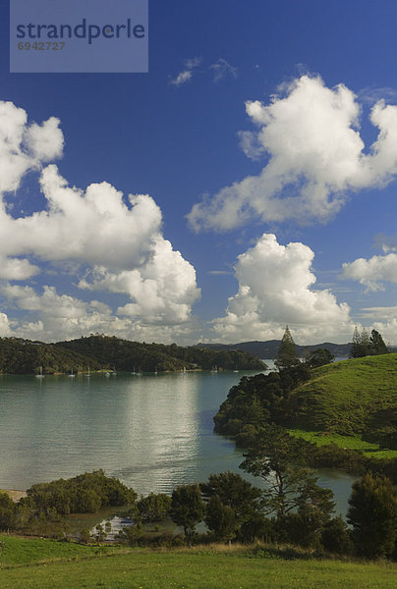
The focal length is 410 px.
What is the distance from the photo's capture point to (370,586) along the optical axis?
17812 mm

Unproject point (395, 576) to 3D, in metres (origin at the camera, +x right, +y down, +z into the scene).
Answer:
(9.69, 13.89, 20.05)

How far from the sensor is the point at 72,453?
67.8 metres

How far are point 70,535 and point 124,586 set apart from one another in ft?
81.2

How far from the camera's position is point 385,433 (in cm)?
6894

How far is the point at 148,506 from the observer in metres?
42.1

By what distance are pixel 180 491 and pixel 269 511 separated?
8261 millimetres

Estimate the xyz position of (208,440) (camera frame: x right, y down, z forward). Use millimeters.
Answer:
(1995, 28213, 78812)

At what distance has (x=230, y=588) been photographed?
17484 millimetres

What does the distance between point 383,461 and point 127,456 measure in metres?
38.5

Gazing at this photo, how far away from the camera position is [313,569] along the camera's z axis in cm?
2158

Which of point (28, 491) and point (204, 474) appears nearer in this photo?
point (28, 491)

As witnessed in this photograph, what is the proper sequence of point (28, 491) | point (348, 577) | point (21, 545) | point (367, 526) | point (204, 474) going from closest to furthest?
point (348, 577), point (367, 526), point (21, 545), point (28, 491), point (204, 474)

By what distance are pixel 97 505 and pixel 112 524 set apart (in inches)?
163

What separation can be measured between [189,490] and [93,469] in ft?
95.4

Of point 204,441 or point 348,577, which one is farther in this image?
point 204,441

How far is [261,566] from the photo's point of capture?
22.4m

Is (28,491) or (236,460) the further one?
(236,460)

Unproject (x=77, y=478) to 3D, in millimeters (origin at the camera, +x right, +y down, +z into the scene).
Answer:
(-14830, 22515, 49812)

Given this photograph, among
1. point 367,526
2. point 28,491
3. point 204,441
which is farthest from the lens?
point 204,441

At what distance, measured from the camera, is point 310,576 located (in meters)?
19.6

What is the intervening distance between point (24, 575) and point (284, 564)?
1474 centimetres

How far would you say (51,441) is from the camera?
248ft
